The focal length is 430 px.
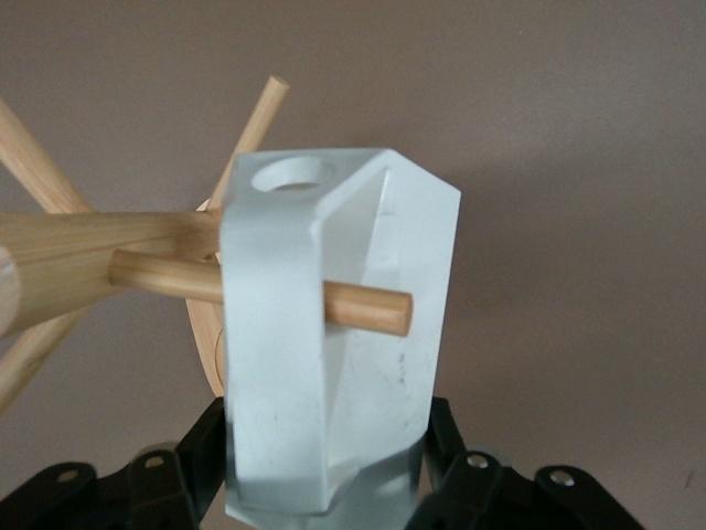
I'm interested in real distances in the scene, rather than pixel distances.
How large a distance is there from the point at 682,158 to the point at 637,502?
0.337 m

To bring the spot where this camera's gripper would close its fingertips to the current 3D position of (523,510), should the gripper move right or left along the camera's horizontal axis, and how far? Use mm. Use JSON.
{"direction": "right", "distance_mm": 50}

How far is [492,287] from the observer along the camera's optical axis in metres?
0.386

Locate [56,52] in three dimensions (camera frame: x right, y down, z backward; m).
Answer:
(-0.237, -0.172, -0.335)

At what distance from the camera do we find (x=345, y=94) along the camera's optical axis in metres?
0.356

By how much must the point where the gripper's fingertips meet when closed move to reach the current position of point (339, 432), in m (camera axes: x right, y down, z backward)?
(0.005, -0.016, 0.043)

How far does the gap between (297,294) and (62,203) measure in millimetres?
69

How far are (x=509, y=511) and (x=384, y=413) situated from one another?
0.139 feet

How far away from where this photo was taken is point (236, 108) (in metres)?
0.351

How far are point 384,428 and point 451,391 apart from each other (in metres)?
0.283

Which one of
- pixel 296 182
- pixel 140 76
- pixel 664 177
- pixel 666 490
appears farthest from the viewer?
pixel 666 490

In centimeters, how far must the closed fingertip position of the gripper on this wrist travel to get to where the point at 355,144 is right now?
26.0

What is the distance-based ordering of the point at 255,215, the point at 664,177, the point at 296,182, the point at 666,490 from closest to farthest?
the point at 255,215 → the point at 296,182 → the point at 664,177 → the point at 666,490

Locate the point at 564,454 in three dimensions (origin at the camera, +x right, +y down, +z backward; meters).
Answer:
(0.202, 0.179, -0.412)

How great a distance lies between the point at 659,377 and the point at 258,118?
0.436m

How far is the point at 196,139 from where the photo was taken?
352 millimetres

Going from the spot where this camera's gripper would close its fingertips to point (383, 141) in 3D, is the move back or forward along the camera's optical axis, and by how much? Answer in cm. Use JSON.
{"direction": "forward", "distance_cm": 19.9}

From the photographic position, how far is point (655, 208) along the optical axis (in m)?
0.387

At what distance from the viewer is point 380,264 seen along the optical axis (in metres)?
0.117

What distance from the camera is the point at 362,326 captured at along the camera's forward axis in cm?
10.0

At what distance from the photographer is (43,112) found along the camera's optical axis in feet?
1.115

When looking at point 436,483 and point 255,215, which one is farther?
point 436,483

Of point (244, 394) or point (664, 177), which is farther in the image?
point (664, 177)

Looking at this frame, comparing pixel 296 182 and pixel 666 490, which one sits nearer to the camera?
pixel 296 182

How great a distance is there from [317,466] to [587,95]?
0.392 meters

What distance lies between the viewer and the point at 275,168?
117 mm

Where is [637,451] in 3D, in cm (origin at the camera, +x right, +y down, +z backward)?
(27.6, 17.8, -41.7)
